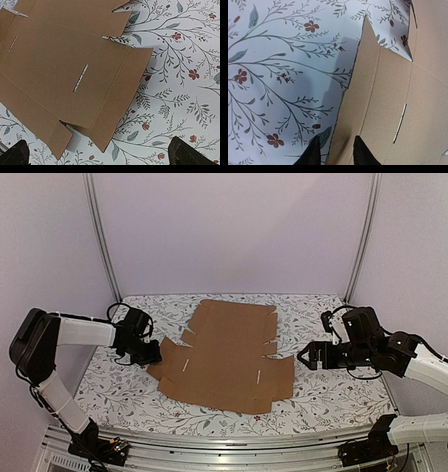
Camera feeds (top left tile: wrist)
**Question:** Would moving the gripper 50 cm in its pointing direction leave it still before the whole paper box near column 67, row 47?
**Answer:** nope

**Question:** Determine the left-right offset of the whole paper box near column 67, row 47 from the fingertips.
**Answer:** left by 6.2 cm

